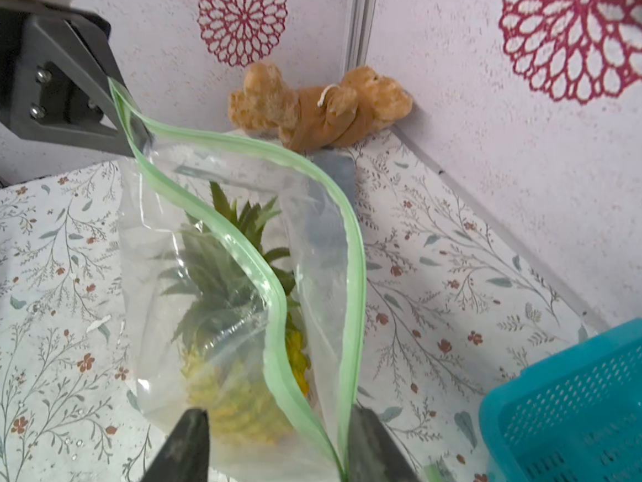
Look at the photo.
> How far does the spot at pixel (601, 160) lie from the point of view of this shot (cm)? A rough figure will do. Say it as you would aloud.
forty-eight centimetres
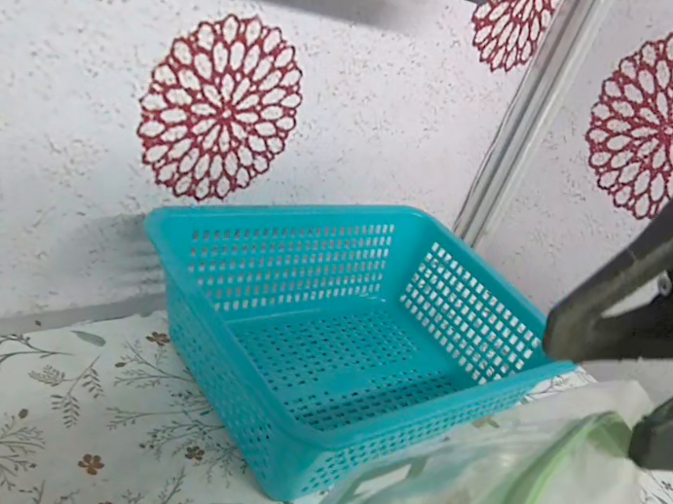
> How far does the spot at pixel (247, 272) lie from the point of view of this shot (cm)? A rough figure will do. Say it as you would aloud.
sixty-two centimetres
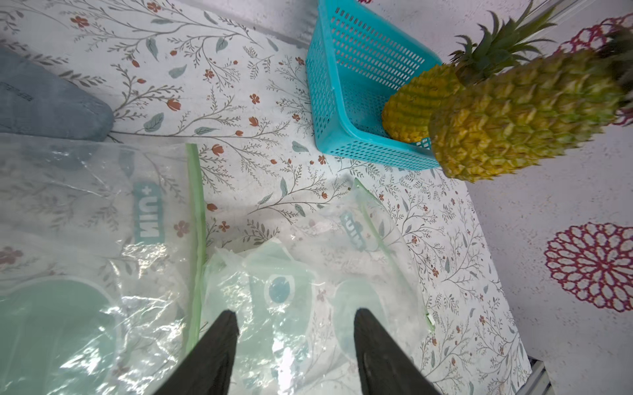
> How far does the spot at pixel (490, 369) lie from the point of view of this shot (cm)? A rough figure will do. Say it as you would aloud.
forty-two centimetres
